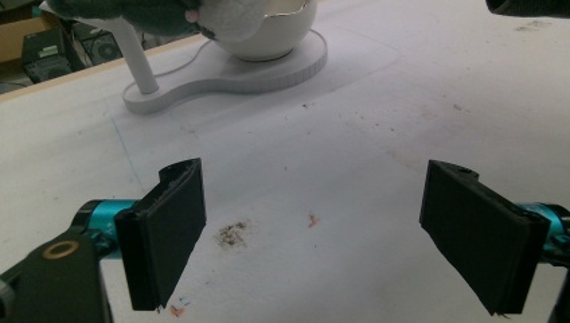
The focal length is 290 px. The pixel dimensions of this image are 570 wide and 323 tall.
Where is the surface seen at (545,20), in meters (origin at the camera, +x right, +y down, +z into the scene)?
(0.369, -0.200, 0.413)

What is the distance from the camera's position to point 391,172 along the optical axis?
226 mm

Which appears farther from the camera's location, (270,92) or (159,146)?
(270,92)

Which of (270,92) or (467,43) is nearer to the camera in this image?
(270,92)

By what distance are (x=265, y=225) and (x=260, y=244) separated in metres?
0.01

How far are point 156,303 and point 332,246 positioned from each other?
0.433 feet

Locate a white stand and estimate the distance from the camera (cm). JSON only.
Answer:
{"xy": [222, 72], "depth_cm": 33.7}

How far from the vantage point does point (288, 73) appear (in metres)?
0.33

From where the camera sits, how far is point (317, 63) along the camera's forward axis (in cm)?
34.5

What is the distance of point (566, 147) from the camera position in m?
0.23

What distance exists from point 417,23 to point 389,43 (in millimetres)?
90

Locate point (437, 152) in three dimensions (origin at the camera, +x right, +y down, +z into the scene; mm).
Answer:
(125, -7, 238)

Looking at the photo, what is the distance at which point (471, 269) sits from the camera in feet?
0.26

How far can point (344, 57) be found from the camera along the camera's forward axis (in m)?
0.38

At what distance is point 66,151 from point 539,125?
43.5cm

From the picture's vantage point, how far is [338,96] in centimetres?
31.0

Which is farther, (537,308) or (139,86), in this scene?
(139,86)

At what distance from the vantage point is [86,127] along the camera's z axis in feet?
1.01
